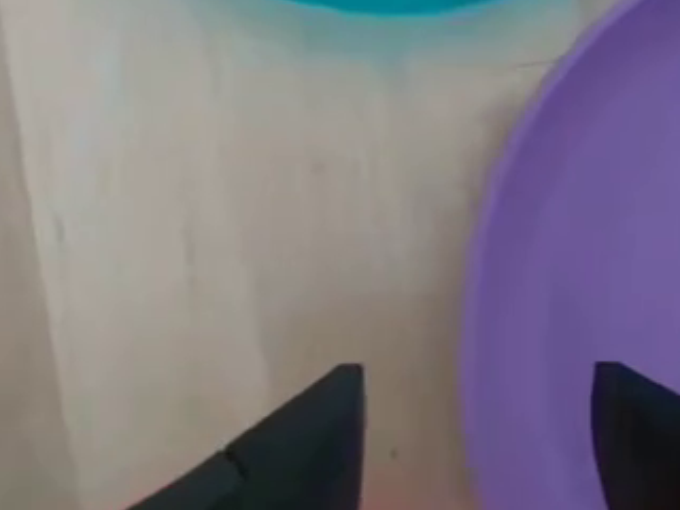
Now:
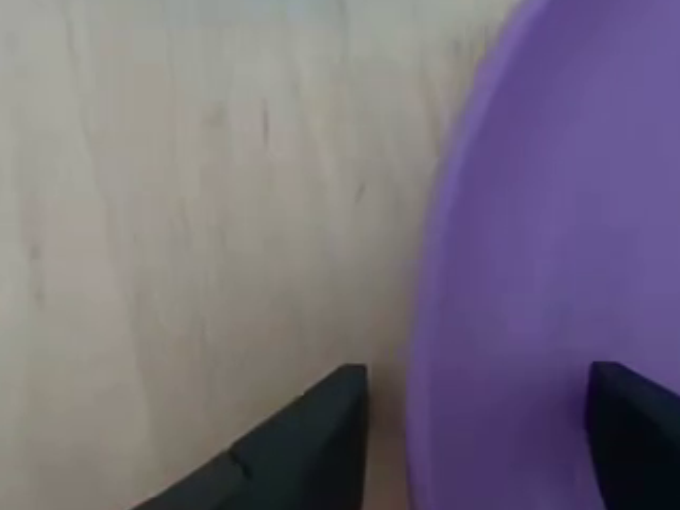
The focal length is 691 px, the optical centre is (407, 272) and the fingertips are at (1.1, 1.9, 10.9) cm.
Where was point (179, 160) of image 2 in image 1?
[293, 197]
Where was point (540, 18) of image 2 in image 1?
[552, 103]
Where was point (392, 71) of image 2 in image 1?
[441, 136]
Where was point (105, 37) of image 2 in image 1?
[243, 107]
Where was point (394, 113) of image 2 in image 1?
[443, 166]
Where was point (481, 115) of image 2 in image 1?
[501, 173]
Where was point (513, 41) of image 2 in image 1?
[524, 123]
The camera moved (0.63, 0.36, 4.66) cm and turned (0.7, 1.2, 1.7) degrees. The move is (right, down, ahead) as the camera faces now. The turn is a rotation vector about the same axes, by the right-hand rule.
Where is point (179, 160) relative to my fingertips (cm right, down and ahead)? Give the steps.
In image 1: (293, 197)
Lens distortion: small
Without the rotation = (293, 197) rotated by (-0.7, -1.2, -1.7) degrees = (276, 209)
Disparity in x = 276 - 179 = 97 px
Pixels from centre = 276 - 407 = -131 px
Depth = (focal length * move right - pixels from centre * move ahead) / disparity = (691 * 0.63 - (-131) * 4.66) / 97 = (435.33 - (-610.46)) / 97 = 1045.79 / 97 = 10.8 cm
Right of the camera = (x - centre x) * depth / focal length = (179 - 407) * 10.8 / 691 = -3.6 cm
Down from the camera = (y - centre y) * depth / focal length = (160 - 272) * 10.8 / 691 = -1.8 cm
From the fingertips = (right, down, depth) - fingertips = (-3.6, -1.8, 10.8) - (1.1, 1.9, 10.9) = (-4.7, -3.7, -0.1) cm
Would the fingertips close on that exact spot? no
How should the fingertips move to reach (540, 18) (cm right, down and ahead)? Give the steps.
In image 1: (552, 103)
Lens distortion: small
Without the rotation = (552, 103) rotated by (-0.7, -1.2, -1.7) degrees = (532, 109)
Disparity in y = 109 - 18 = 91 px
Pixels from centre = 109 - 272 = -163 px
Depth = (focal length * move down - pixels from centre * move ahead) / disparity = (691 * 0.36 - (-163) * 4.66) / 91 = (248.76 - (-759.58)) / 91 = 1008.34 / 91 = 11.1 cm
Right of the camera = (x - centre x) * depth / focal length = (540 - 407) * 11.1 / 691 = 2.1 cm
Down from the camera = (y - centre y) * depth / focal length = (18 - 272) * 11.1 / 691 = -4.1 cm
From the fingertips = (right, down, depth) - fingertips = (2.1, -4.1, 11.1) - (1.1, 1.9, 10.9) = (1.0, -6.0, 0.2) cm
Would the fingertips close on that exact spot? no
